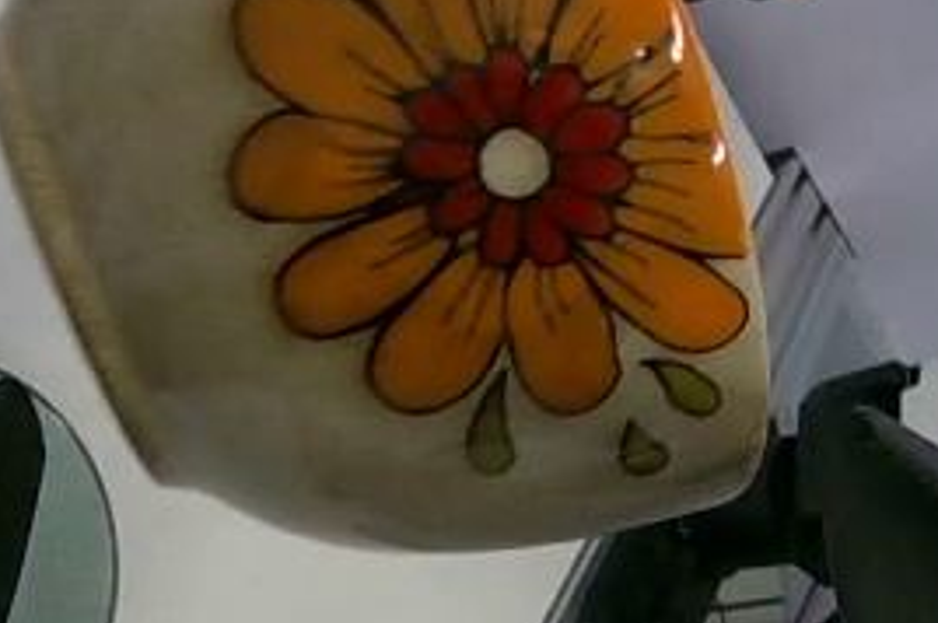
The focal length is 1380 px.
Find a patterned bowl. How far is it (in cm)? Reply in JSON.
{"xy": [341, 57], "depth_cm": 12.6}
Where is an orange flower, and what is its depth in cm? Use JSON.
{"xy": [498, 120], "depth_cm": 12.7}
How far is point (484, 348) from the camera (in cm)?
13.3
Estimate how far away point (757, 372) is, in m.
0.14
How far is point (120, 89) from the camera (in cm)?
13.1
